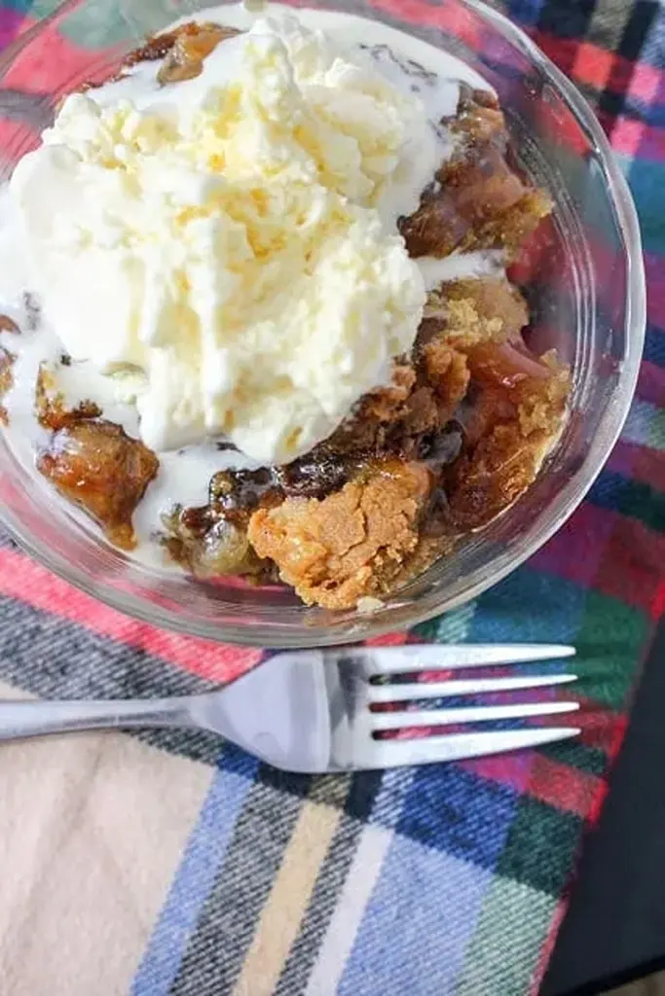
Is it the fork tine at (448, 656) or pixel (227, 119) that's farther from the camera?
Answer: fork tine at (448, 656)
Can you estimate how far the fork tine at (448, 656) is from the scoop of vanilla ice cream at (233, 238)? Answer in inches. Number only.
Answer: 4.6
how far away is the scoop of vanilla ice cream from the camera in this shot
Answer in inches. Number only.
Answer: 12.9
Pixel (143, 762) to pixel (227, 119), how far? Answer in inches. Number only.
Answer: 5.6
